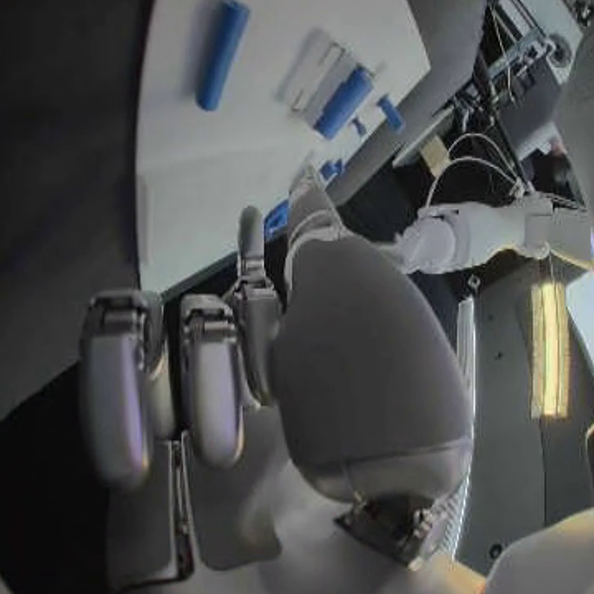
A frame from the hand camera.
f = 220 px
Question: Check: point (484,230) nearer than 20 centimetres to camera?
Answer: No.

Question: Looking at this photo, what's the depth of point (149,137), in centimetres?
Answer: Point (149,137) sits about 10.0 centimetres away.

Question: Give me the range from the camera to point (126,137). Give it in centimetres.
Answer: About 9.1 centimetres.

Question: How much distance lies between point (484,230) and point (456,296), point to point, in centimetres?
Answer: ~288.8 centimetres

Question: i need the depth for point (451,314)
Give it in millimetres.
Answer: Estimated at 2362 millimetres.

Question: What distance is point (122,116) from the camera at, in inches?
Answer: Roughly 3.1 inches.

